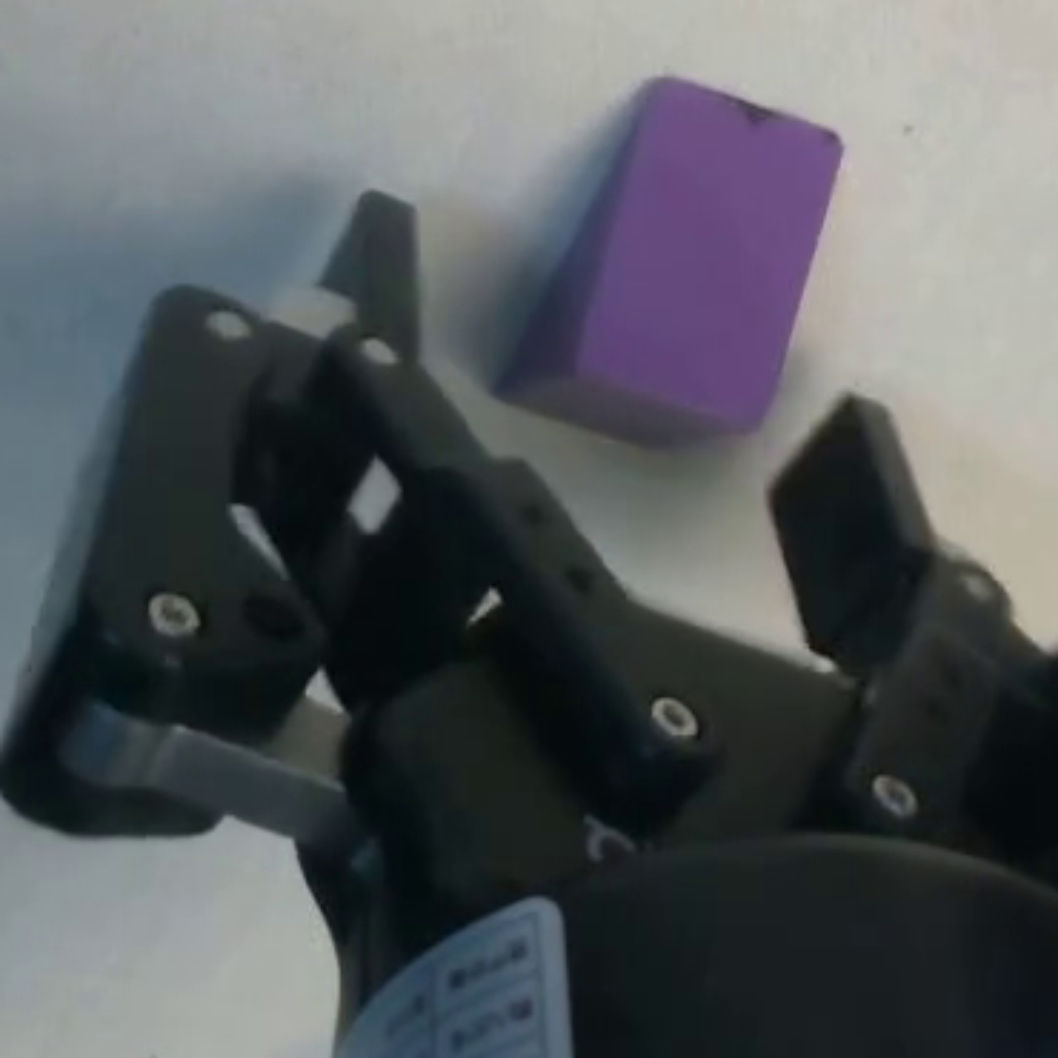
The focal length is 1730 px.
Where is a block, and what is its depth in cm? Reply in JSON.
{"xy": [673, 261], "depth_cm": 23.6}
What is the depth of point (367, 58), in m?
0.238
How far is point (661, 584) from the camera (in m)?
0.303
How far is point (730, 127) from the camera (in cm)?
23.7
